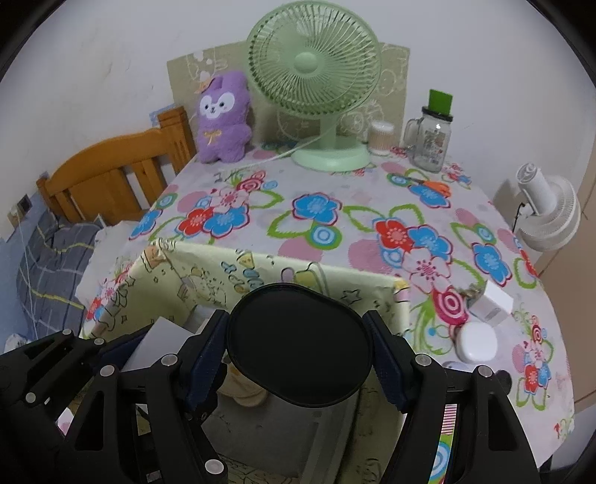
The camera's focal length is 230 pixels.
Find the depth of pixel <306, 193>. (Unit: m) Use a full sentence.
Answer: The distance between the lens and pixel <306, 193> is 0.369 metres.
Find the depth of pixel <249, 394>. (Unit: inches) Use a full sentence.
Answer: The z-distance from the camera to pixel <249, 394> is 6.1 inches.
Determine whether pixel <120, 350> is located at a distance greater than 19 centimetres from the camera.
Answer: No
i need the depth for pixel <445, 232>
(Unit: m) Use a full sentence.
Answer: The distance from the camera to pixel <445, 232> is 0.293 metres.
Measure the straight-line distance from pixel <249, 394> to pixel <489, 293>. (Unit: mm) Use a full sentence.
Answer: The direct distance between pixel <249, 394> and pixel <489, 293> works out to 255 millimetres.
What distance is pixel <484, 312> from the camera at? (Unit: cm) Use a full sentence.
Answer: From the lens, pixel <484, 312> is about 18.9 centimetres away.
